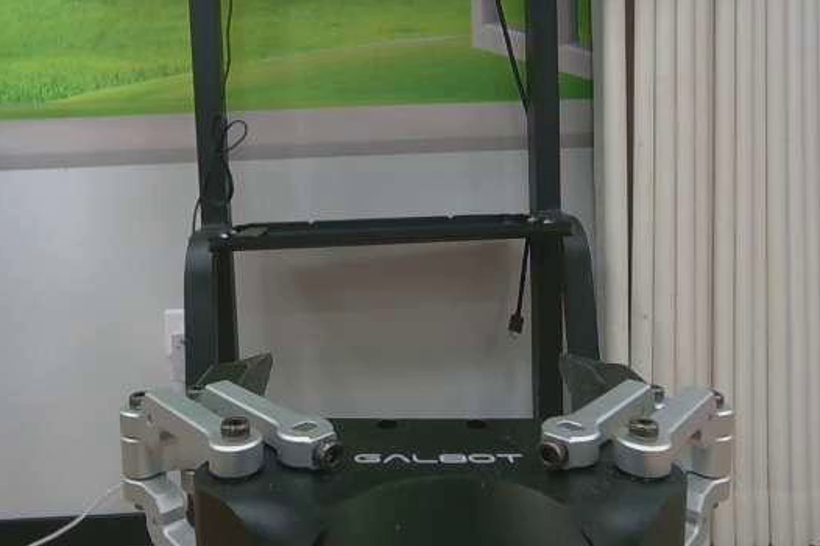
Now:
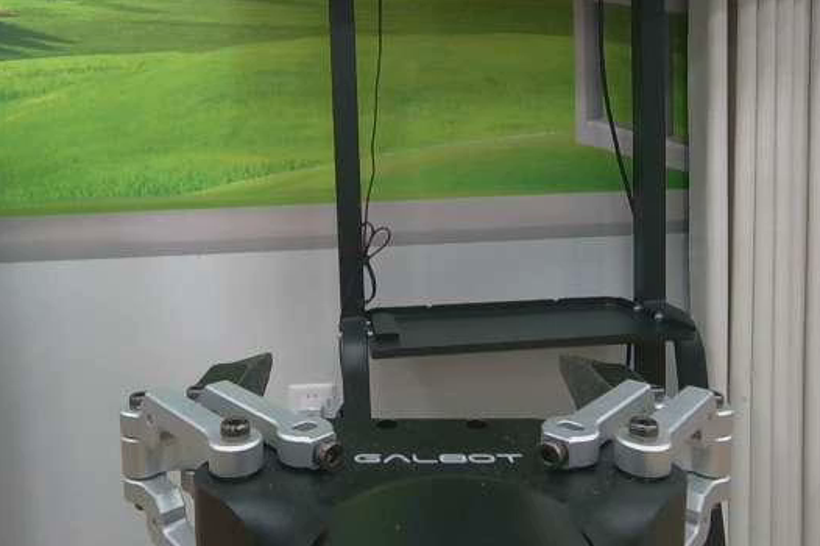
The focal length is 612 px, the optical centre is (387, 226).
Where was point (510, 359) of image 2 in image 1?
[402, 283]
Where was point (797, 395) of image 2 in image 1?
[703, 314]
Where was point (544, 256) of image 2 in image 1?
[439, 172]
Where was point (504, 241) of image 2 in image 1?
[395, 154]
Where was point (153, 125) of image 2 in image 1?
[13, 26]
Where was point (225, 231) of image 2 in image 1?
[93, 142]
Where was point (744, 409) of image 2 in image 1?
[646, 324]
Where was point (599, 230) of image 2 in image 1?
[499, 143]
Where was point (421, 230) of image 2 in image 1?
[305, 142]
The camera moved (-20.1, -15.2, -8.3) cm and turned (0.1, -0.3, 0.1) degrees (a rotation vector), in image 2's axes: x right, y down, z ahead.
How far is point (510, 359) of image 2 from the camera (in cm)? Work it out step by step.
Same point in image 1: (402, 283)
Lens distortion: small
Corrected for the turn = (402, 283) rotated by (-0.1, 0.3, -0.1) degrees = (405, 284)
Parallax in x = 405 - 510 = -105 px
Pixels from centre = 405 - 387 = 18 px
Depth = (focal length · move right - pixels from centre · move ahead) / parallax = (612 · (-20.1) - 18 · (-8.3)) / (-105) = (-12301.2 - (-149.4)) / (-105) = -12151.8 / (-105) = 115.7 cm
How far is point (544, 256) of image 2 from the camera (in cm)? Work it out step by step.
Same point in image 1: (439, 172)
Lens distortion: small
Corrected for the turn = (439, 172) rotated by (-0.1, 0.3, -0.1) degrees = (442, 173)
Parallax in x = 442 - 544 = -102 px
Pixels from centre = 442 - 387 = 55 px
Depth = (focal length · move right - pixels from centre · move ahead) / parallax = (612 · (-20.1) - 55 · (-8.3)) / (-102) = (-12301.2 - (-456.5)) / (-102) = -11844.7 / (-102) = 116.1 cm
